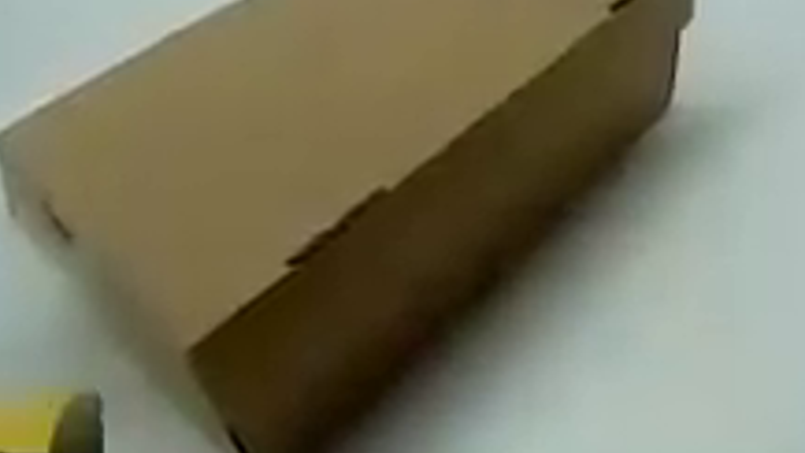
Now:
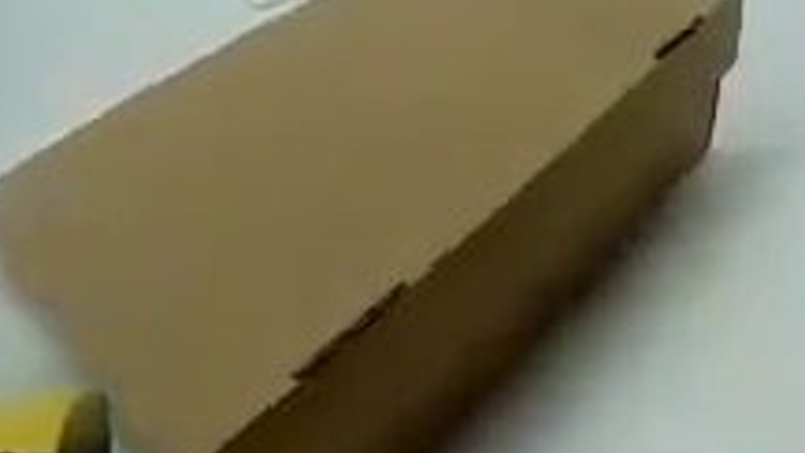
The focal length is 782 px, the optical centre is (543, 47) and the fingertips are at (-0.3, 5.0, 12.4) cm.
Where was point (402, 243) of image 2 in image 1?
[383, 159]
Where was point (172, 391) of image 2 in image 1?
[176, 274]
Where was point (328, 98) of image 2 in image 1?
[315, 47]
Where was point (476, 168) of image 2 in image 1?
[449, 106]
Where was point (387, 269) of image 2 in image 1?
[371, 180]
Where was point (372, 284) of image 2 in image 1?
[358, 190]
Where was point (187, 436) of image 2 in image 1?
[189, 311]
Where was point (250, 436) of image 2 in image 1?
[248, 314]
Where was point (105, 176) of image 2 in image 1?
[113, 115]
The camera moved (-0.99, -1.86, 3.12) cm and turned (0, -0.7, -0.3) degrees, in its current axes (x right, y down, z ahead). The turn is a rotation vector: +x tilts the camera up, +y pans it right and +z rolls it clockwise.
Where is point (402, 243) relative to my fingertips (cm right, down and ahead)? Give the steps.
Same point in image 1: (383, 159)
Lens distortion: small
Corrected for the turn = (383, 159) rotated by (0, 0.7, 0.3) degrees = (392, 158)
Disparity in y = 158 − 243 = -85 px
Pixels from centre = 158 − 47 = 111 px
Depth = (focal length × move down − pixels from centre × move ahead) / disparity = (782 × (-1.86) − 111 × 3.12) / (-85) = (-1454.52 − 346.32) / (-85) = -1800.84 / (-85) = 21.2 cm
Right of the camera ≈ -4.0 cm
Down from the camera ≈ 5.5 cm
From the fingertips = (right, down, depth) − fingertips = (-4.0, 5.5, 21.2) − (-0.3, 5.0, 12.4) = (-3.7, 0.5, 8.8) cm
Between the fingers? no
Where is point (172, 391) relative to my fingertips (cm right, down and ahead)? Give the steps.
Same point in image 1: (176, 274)
Lens distortion: too large to triangulate
Depth by eye ≈ 16.4 cm
Right of the camera ≈ -9.2 cm
Down from the camera ≈ 8.5 cm
From the fingertips = (right, down, depth) − fingertips = (-9.2, 8.5, 16.4) − (-0.3, 5.0, 12.4) = (-8.9, 3.5, 4.0) cm
Between the fingers? no
